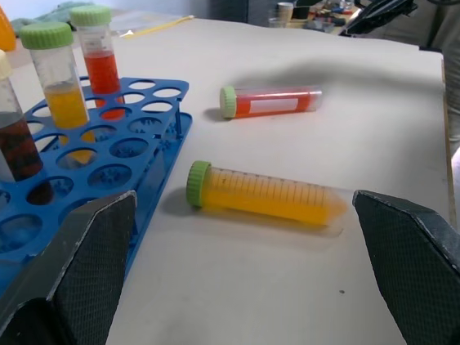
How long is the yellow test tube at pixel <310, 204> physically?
11.1 centimetres.
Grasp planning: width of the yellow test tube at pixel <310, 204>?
2.6 centimetres.
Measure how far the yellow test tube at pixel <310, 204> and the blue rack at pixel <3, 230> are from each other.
19.1 centimetres.
